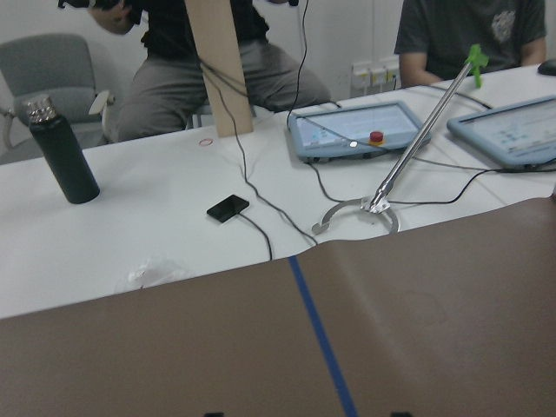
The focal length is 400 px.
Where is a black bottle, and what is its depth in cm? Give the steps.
Location: (49, 126)
Edges: (34, 98), (88, 200)
Size in the image = √((88 − 34)² + (200 − 98)²) = 115 px
Actual size ≈ 18.1 cm
Depth = focal length × actual size / size in the image = 400 × 18.1 / 115 = 63.0 cm
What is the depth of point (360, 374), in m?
0.341
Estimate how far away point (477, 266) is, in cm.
39.4
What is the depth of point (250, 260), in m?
0.488
